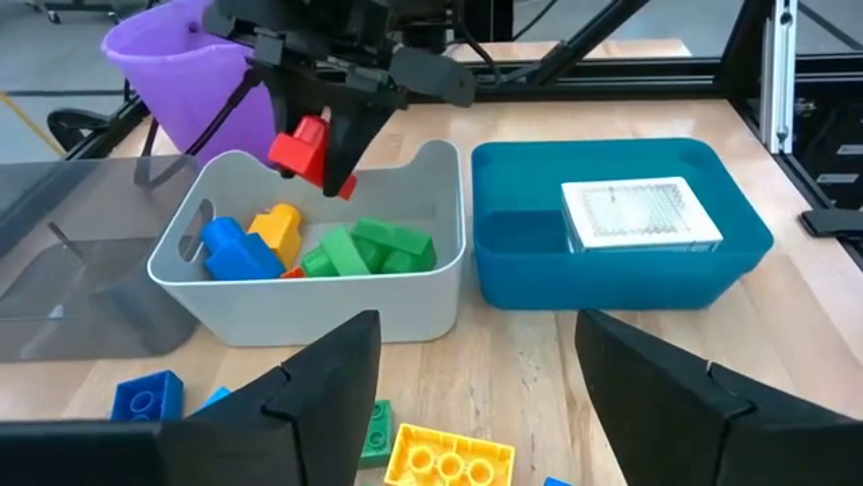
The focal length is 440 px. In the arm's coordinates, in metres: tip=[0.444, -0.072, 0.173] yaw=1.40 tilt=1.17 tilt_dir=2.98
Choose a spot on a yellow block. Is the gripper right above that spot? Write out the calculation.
Yellow block: pixel (438, 456)
Spot straight below the gripper: below the image
Error right in the image ~ -0.014 m
Error up in the image ~ 0.029 m
Image right, in the arm's axes = (cos(yaw), sin(yaw)) = (cos(1.40), sin(1.40)) = (0.170, 0.985)
Image up, in the arm's axes = (-sin(yaw), cos(yaw)) = (-0.985, 0.170)
Move = error right * image right + error up * image up = -0.014 * (0.170, 0.985) + 0.029 * (-0.985, 0.170) = (-0.031, -0.009) m
Goal = tip + move = (0.444, -0.072) + (-0.031, -0.009) = (0.413, -0.081) m
Length of the move = sqrt((-0.031)**2 + (-0.009)**2) = 0.032 m
Lined up (within 0.02 m)? 0.032 >= 0.02, so no
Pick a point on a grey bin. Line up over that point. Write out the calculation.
Grey bin: pixel (310, 290)
Spot straight below the gripper: below the image
Error right in the image ~ -0.087 m
Error up in the image ~ 0.103 m
Image right, in the arm's axes = (cos(yaw), sin(yaw)) = (cos(1.40), sin(1.40)) = (0.170, 0.985)
Image up, in the arm's axes = (-sin(yaw), cos(yaw)) = (-0.985, 0.170)
Move = error right * image right + error up * image up = -0.087 * (0.170, 0.985) + 0.103 * (-0.985, 0.170) = (-0.116, -0.068) m
Goal = tip + move = (0.444, -0.072) + (-0.116, -0.068) = (0.328, -0.140) m
Length of the move = sqrt((-0.116)**2 + (-0.068)**2) = 0.134 m
Lined up to begin with (within 0.02 m)? 0.134 >= 0.02, so no
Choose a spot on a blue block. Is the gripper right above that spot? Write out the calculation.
Blue block: pixel (146, 398)
Spot straight below the gripper: below the image
Error right in the image ~ -0.196 m
Error up in the image ~ 0.067 m
Image right, in the arm's axes = (cos(yaw), sin(yaw)) = (cos(1.40), sin(1.40)) = (0.170, 0.985)
Image up, in the arm's axes = (-sin(yaw), cos(yaw)) = (-0.985, 0.170)
Move = error right * image right + error up * image up = -0.196 * (0.170, 0.985) + 0.067 * (-0.985, 0.170) = (-0.099, -0.182) m
Goal = tip + move = (0.444, -0.072) + (-0.099, -0.182) = (0.345, -0.254) m
Length of the move = sqrt((-0.099)**2 + (-0.182)**2) = 0.207 m
Lined up (within 0.02 m)? 0.207 >= 0.02, so no
